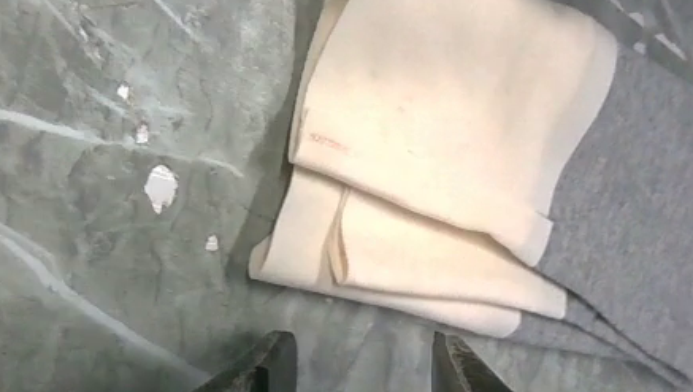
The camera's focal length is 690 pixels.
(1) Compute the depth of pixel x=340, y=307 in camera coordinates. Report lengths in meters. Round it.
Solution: About 0.16 m from the camera.
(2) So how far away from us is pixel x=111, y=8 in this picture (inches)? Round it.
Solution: 5 in from the camera.
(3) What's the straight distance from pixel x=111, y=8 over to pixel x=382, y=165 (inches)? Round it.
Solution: Best guess: 2 in.
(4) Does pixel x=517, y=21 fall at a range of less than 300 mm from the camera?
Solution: yes
